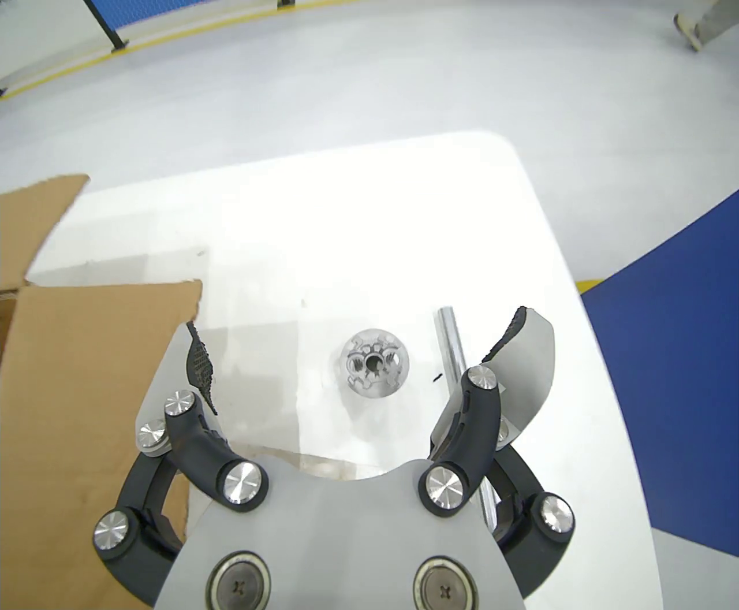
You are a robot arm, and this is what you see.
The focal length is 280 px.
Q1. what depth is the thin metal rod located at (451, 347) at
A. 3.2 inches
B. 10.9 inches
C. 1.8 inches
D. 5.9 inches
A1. B

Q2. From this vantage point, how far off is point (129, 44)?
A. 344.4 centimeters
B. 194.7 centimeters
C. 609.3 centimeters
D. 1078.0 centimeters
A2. B

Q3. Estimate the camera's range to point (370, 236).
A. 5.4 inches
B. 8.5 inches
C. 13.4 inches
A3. C

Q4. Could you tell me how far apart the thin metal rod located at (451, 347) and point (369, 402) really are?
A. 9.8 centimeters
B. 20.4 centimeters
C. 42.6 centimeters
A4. A

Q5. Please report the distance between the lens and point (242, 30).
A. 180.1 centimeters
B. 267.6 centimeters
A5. A

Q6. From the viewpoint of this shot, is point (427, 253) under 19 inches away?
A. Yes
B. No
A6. A

